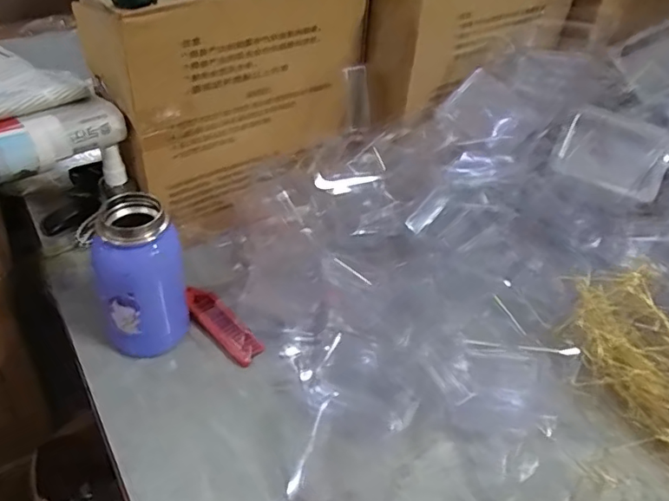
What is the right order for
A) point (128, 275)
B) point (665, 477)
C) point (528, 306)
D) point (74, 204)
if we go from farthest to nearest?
point (74, 204) → point (528, 306) → point (665, 477) → point (128, 275)

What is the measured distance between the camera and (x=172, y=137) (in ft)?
1.724

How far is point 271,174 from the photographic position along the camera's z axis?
624 millimetres

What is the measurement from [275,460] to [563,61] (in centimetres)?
50.8

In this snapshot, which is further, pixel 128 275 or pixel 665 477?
pixel 665 477

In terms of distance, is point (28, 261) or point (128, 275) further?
point (28, 261)

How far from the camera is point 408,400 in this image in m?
0.476

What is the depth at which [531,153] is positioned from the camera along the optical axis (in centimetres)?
56.8

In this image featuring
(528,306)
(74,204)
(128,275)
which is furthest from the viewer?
(74,204)

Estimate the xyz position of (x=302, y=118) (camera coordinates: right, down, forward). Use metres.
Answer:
(-0.039, -0.153, 0.611)

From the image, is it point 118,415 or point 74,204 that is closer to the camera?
point 118,415

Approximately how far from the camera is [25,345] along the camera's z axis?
0.629m

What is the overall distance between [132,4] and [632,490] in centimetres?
55.2

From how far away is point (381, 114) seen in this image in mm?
630

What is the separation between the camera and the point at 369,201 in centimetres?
58.6

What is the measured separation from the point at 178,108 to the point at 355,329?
27.1 cm

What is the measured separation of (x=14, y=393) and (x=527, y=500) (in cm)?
59.5

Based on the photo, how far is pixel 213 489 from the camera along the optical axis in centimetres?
40.6

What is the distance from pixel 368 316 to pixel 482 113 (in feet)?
0.920

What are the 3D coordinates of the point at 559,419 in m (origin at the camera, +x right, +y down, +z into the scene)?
(0.181, 0.138, 0.482)

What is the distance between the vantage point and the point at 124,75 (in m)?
0.458

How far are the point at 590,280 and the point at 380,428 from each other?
9.04 inches

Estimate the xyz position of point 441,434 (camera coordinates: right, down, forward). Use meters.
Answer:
(0.083, 0.148, 0.463)
